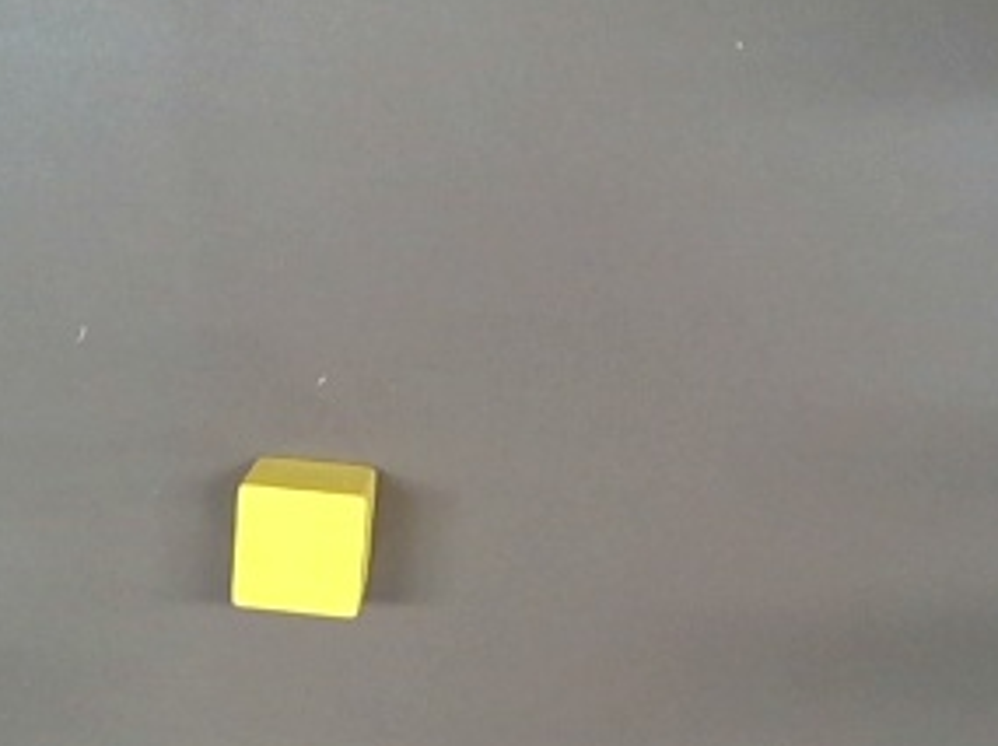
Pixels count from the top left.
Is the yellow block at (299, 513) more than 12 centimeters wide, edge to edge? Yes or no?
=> no
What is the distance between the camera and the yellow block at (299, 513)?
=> 521 millimeters
